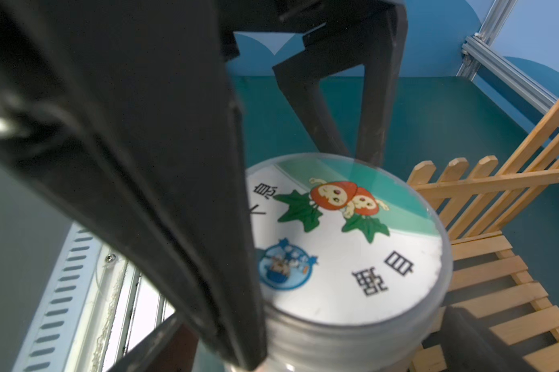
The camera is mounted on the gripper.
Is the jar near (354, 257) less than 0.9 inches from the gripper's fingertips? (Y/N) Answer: N.
